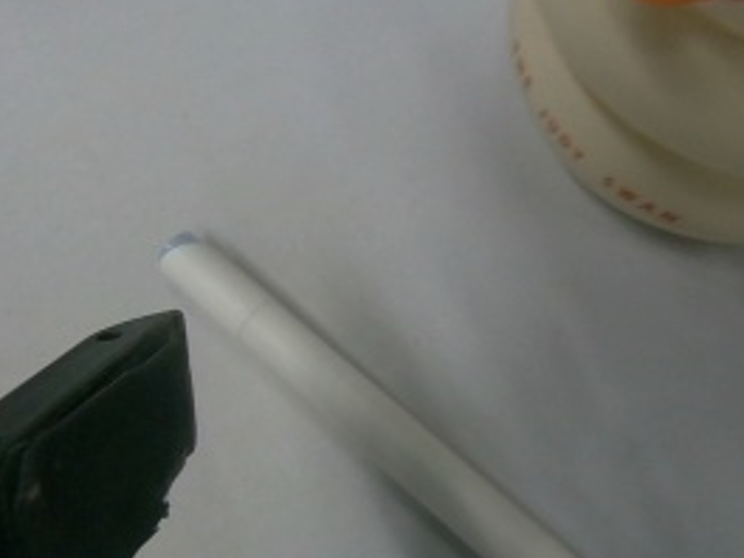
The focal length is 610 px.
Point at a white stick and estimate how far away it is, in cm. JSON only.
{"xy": [525, 553], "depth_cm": 12.6}
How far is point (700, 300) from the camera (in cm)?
14.4
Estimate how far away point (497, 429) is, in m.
0.14
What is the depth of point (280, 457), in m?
0.14
